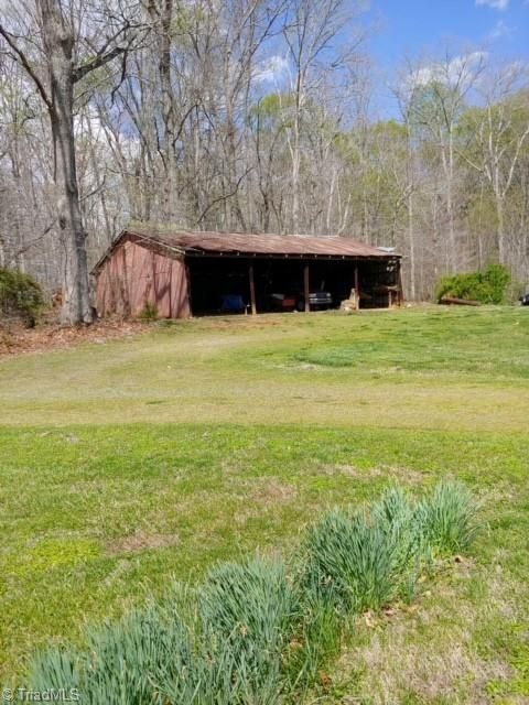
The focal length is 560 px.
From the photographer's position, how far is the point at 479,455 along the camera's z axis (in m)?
4.43

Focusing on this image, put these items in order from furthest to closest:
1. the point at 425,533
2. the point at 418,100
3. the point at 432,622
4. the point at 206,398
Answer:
the point at 418,100 > the point at 206,398 > the point at 425,533 > the point at 432,622

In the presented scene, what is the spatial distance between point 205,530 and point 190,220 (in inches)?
1159

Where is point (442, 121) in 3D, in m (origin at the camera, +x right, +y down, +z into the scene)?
(11.95, -15.50, 37.28)

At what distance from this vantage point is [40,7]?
53.6ft

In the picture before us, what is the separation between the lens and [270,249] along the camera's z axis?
74.4ft

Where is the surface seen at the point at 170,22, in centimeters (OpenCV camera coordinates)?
(-294, -1029, 1731)

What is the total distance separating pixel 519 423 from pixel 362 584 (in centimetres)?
395

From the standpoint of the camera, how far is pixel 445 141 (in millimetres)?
37438

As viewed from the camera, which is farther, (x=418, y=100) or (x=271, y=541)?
(x=418, y=100)

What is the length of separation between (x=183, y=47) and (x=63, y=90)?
14.5 metres

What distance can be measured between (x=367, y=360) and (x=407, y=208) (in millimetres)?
29599

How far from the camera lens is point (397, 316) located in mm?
20562

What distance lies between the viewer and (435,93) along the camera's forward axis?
36938 millimetres

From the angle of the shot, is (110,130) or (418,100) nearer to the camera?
(110,130)

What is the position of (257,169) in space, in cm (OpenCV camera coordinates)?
(-44, -1130, 3419)

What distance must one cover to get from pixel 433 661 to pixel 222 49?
32.9 meters

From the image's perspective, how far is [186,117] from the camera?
29828mm

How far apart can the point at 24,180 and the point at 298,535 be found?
3042 centimetres

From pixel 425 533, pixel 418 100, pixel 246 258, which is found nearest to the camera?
pixel 425 533

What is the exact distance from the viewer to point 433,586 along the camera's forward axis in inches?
100

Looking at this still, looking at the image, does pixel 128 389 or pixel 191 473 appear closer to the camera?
pixel 191 473

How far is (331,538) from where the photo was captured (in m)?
2.45
